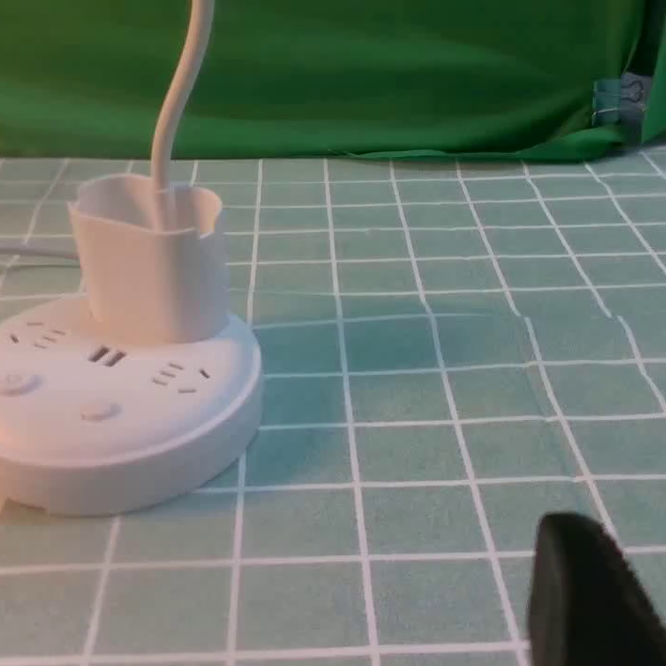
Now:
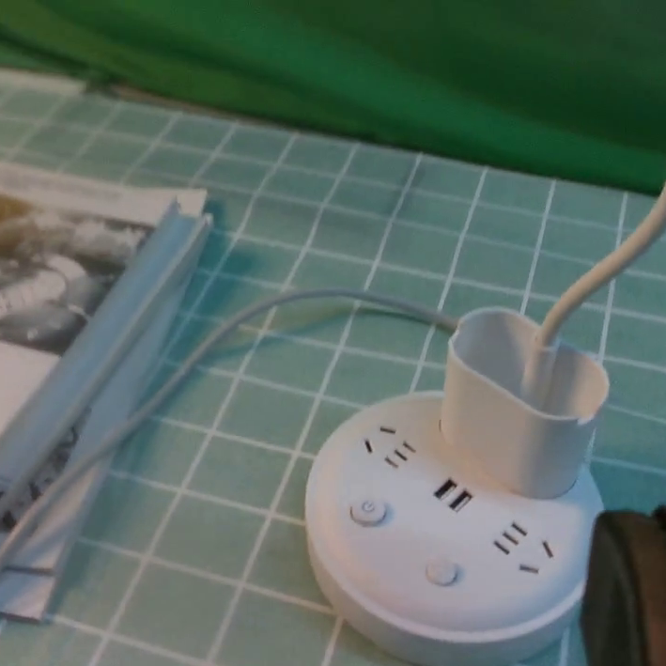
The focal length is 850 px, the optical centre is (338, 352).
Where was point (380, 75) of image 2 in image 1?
[11, 87]
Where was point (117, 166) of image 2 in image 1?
out of view
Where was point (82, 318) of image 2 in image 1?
out of view
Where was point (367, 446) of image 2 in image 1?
[13, 339]
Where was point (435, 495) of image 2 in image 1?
[89, 360]
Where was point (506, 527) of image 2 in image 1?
[163, 367]
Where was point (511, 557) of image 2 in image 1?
[169, 387]
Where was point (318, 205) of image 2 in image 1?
out of view
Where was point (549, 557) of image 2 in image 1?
[207, 378]
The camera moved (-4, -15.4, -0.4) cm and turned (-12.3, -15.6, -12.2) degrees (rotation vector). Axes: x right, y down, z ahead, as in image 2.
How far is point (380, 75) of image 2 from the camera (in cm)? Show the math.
In image 1: (11, 87)
Lens distortion: small
Corrected for the turn = (11, 87) rotated by (12.3, 15.6, 12.2) degrees = (321, -152)
Shift in y = -152 − 75 = -227 px
Pixels from centre = -152 − 352 = -504 px
Depth = (focal length × move down − pixels from centre × move ahead) ÷ shift = (850 × (-15.4) − (-504) × (-0.4)) ÷ (-227) = (-13090 − 201.6) ÷ (-227) = -13291.6 ÷ (-227) = 58.6 cm
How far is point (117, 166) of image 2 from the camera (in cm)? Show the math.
In image 1: out of view, so can't triangulate
Depth by eye ≈ 61.1 cm
